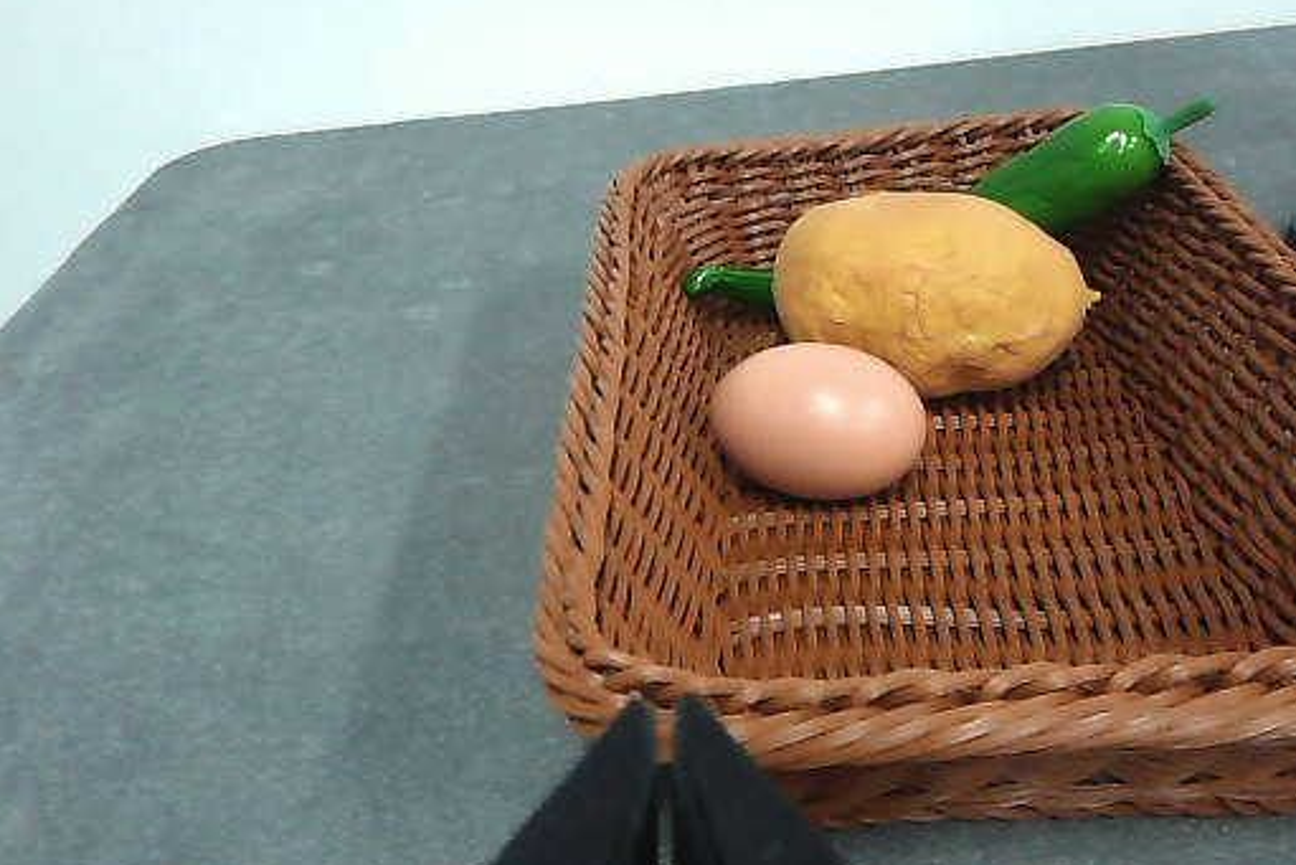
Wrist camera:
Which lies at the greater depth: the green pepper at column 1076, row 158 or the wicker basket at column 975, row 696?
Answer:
the green pepper
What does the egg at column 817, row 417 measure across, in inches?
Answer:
around 2.3 in
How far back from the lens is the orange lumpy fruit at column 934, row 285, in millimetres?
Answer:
around 328 mm
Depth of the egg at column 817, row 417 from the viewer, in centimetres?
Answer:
around 30.5 cm
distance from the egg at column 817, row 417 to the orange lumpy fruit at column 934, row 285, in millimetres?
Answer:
around 58 mm
